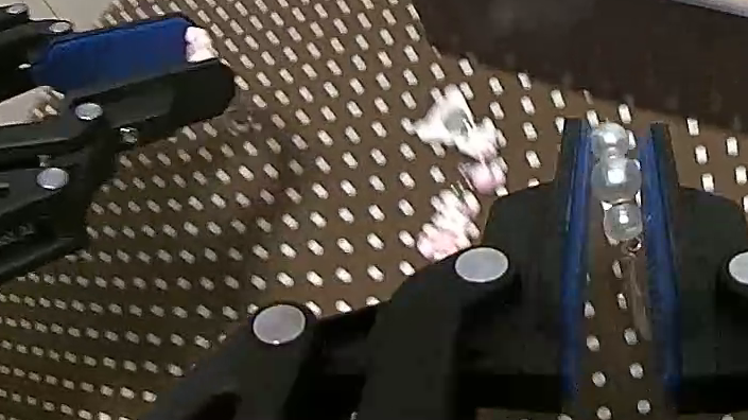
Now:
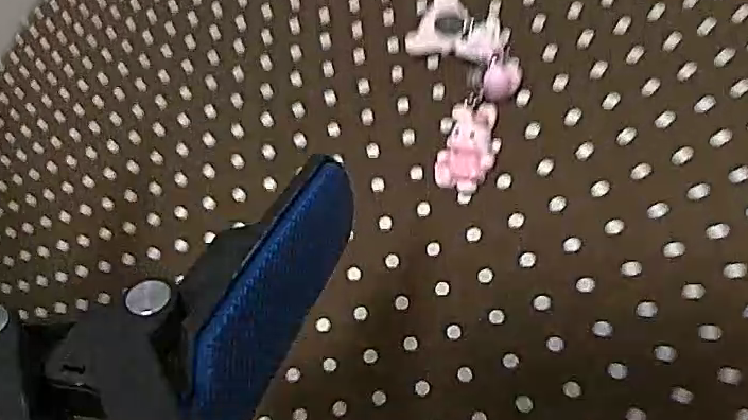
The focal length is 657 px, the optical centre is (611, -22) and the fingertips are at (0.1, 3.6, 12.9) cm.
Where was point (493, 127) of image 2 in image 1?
[473, 216]
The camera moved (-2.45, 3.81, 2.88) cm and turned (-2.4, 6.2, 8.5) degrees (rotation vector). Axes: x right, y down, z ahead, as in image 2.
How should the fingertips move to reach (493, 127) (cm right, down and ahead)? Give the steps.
Same point in image 1: (473, 216)
Lens distortion: too large to triangulate
Depth ≈ 18.1 cm
Right of the camera ≈ -3.4 cm
Down from the camera ≈ 4.2 cm
Offset = (right, down, depth) − fingertips = (-3.4, 4.2, 18.1) − (0.1, 3.6, 12.9) = (-3.5, 0.6, 5.2) cm
Between the fingers? no
